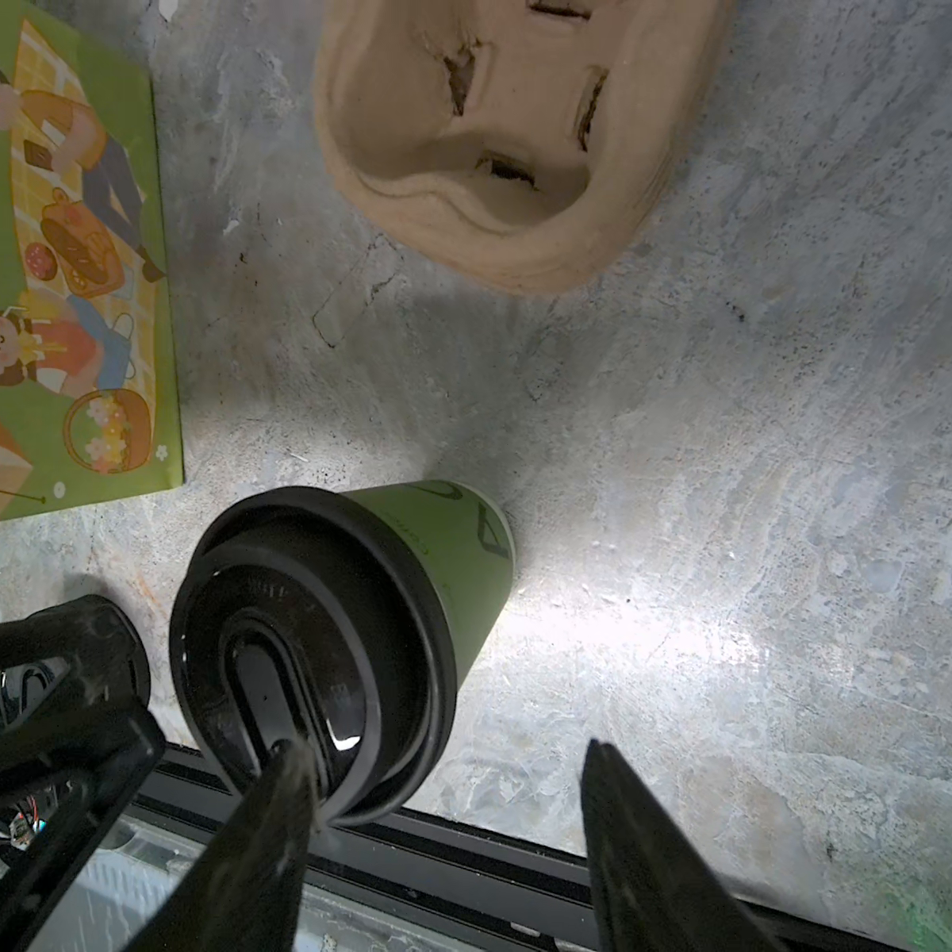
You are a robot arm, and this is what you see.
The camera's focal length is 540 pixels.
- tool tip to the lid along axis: 4 centimetres
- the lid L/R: left
